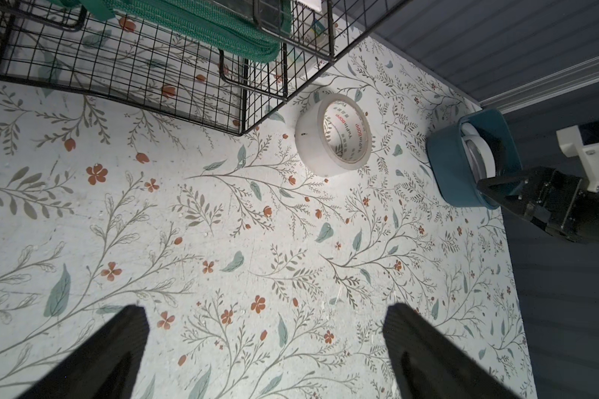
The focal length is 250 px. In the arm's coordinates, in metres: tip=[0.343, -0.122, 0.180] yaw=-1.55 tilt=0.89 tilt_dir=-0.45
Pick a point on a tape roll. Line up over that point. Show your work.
Tape roll: at (331, 127)
Spot straight below the gripper: (176, 279)
Offset right in the image ~ 0.205 m
Offset up in the image ~ 0.190 m
Image right, in the arm's axes = (cos(yaw), sin(yaw)) = (cos(-1.55), sin(-1.55)) = (0.021, -1.000)
Image up, in the arm's axes = (-sin(yaw), cos(yaw)) = (1.000, 0.021)
Move = offset right * image right + offset up * image up = 0.205 * (0.021, -1.000) + 0.190 * (1.000, 0.021) = (0.194, -0.201) m
Goal = tip + move = (0.343, -0.122) + (0.194, -0.201) = (0.537, -0.323) m
Distance to move = sqrt(0.194**2 + (-0.201)**2) = 0.279 m
Lined up before moving (within 0.02 m)? 0.279 >= 0.02, so no
